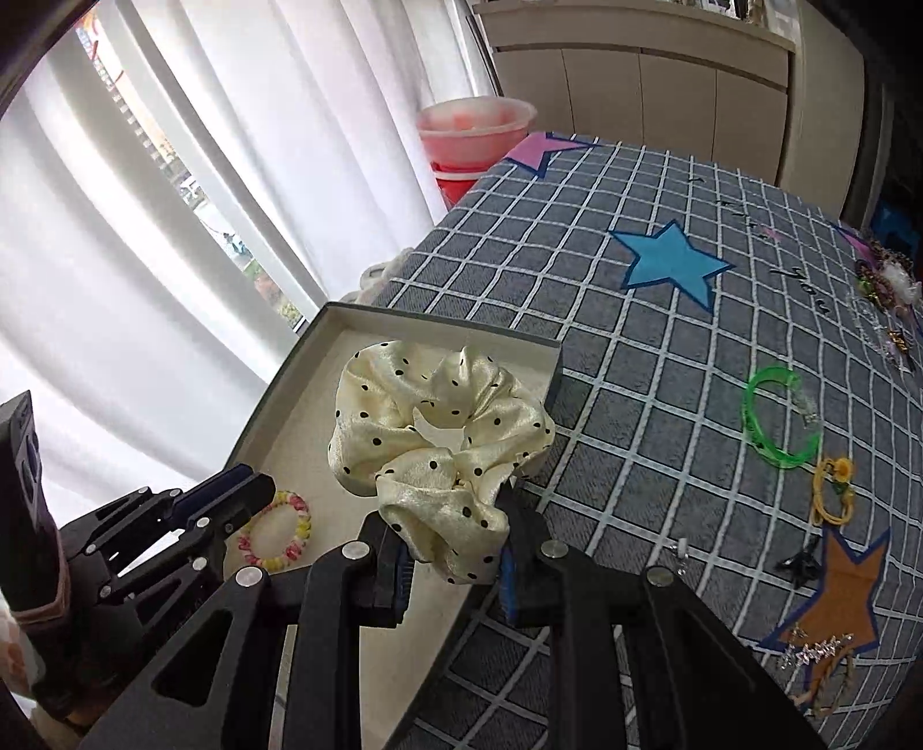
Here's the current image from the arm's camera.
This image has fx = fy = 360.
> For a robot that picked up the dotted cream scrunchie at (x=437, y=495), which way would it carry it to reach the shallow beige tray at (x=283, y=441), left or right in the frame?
Left
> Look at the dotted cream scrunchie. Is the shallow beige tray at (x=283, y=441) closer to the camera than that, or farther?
Farther
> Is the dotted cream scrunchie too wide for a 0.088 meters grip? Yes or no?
No
